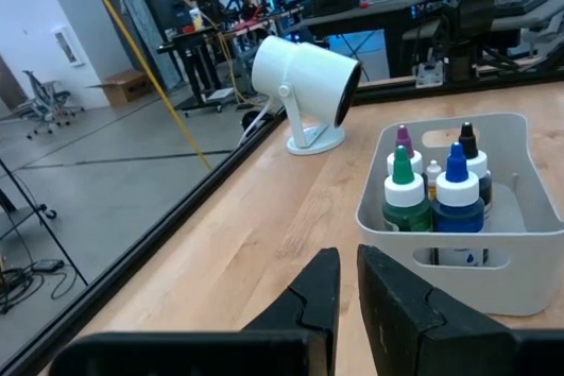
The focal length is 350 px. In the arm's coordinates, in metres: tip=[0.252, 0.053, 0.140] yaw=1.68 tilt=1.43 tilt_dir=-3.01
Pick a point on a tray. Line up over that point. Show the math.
Tray: pixel (523, 266)
Where the gripper would land: below the image
Gap right in the image ≈ 0.106 m
Gap up in the image ≈ 0.082 m
Image right, in the arm's axes = (cos(yaw), sin(yaw)) = (cos(1.68), sin(1.68)) = (-0.109, 0.994)
Image up, in the arm's axes = (-sin(yaw), cos(yaw)) = (-0.994, -0.109)
Move = gap right * image right + gap up * image up = 0.106 * (-0.109, 0.994) + 0.082 * (-0.994, -0.109) = (-0.093, 0.096) m
Goal = tip + move = (0.252, 0.053) + (-0.093, 0.096) = (0.159, 0.149) m
Length of the move = sqrt((-0.093)^2 + 0.096^2) = 0.134 m
Lined up before the move (within 0.02 m)? 0.134 >= 0.02, so no
